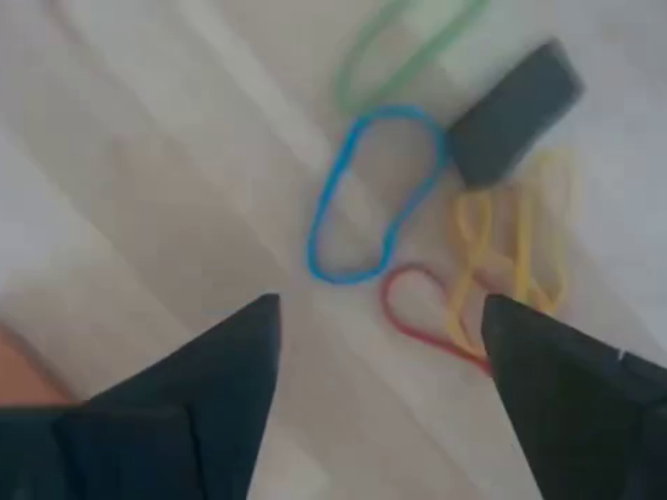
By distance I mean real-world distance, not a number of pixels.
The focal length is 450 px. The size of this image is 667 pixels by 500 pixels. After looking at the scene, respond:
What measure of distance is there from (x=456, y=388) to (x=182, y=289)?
0.117 metres

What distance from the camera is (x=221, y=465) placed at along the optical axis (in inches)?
2.86

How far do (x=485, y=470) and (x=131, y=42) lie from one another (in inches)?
8.56

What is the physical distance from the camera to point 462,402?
18.3cm

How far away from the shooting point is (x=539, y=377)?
80 millimetres

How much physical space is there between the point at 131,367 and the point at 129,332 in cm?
1.6

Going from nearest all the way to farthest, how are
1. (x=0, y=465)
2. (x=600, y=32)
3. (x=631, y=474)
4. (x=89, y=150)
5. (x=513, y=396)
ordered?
(x=0, y=465)
(x=631, y=474)
(x=513, y=396)
(x=600, y=32)
(x=89, y=150)

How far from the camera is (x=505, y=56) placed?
0.153 meters

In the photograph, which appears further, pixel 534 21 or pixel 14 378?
pixel 14 378

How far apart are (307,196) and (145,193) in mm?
63

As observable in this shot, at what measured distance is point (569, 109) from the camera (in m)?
0.154

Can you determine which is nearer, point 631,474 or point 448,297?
point 631,474

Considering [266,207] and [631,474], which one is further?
[266,207]

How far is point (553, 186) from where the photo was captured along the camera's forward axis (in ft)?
0.529

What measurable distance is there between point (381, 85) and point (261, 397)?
113mm

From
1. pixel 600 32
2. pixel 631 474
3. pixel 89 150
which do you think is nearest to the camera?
pixel 631 474

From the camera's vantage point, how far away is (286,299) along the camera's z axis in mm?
178

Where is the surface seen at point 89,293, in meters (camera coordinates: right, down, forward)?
(-0.099, 0.018, 0.183)

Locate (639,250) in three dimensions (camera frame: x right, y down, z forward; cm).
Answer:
(11.2, 0.0, 16.4)

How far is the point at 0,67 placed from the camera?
0.165m

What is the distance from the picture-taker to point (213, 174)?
169mm

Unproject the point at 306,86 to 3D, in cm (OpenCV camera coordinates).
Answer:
(-1.0, -5.8, 16.0)

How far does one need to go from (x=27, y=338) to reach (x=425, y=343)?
16.7 centimetres
